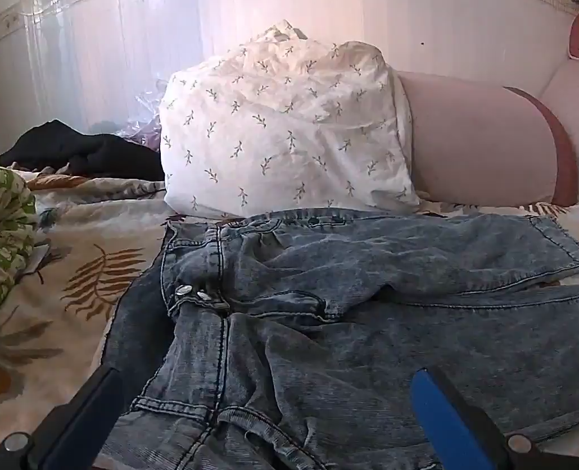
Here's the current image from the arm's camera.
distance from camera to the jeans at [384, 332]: 29 cm
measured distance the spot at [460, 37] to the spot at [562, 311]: 71 cm
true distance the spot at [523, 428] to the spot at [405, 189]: 34 cm
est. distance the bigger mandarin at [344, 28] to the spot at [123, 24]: Not in view
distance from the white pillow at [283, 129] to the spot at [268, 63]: 16 cm
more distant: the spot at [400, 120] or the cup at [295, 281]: No cup in this image
